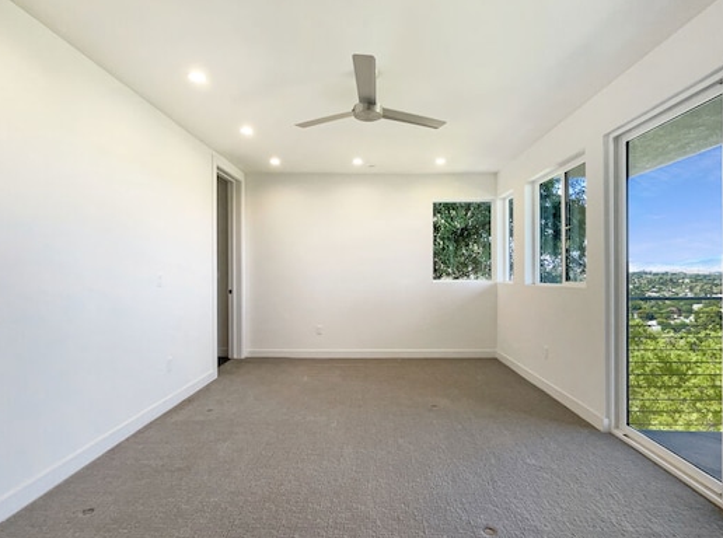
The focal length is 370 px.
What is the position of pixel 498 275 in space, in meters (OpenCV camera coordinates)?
(1.97, 0.09, 5.27)

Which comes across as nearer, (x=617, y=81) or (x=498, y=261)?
(x=617, y=81)

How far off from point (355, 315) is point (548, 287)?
8.67 ft

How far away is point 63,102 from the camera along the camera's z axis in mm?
2329

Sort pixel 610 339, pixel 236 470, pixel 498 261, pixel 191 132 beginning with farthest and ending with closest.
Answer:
pixel 498 261
pixel 191 132
pixel 610 339
pixel 236 470

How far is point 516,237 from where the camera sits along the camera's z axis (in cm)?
456

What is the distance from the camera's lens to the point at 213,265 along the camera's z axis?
4344mm

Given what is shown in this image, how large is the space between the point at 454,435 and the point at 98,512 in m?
2.23

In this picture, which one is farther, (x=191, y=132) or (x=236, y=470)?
(x=191, y=132)

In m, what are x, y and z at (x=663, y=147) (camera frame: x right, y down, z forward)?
(2.01, -0.81, 2.42)

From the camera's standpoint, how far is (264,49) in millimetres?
2340

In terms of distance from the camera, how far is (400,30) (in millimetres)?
2118

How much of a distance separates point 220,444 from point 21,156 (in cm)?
213

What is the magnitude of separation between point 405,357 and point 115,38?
4552 millimetres

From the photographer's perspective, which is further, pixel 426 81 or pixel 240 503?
pixel 426 81

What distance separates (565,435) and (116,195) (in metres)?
3.78

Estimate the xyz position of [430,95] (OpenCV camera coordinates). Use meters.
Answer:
(0.55, -1.35, 2.91)

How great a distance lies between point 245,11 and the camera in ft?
6.59

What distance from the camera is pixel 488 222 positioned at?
5.43 m

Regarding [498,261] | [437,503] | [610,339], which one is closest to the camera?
[437,503]

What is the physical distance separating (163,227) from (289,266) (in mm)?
2183

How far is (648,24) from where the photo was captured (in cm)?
202

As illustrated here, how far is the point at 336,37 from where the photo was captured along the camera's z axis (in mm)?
2191
